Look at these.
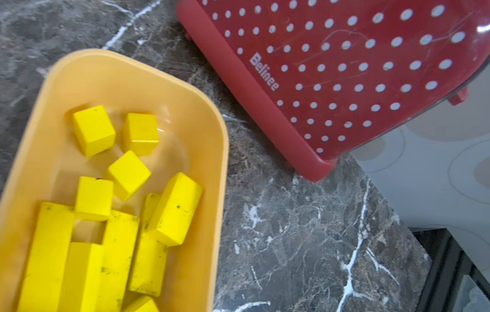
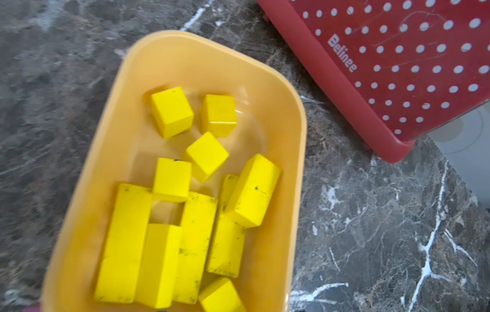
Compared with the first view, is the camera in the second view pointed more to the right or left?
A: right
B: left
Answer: B
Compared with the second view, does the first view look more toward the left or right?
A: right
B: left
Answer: A
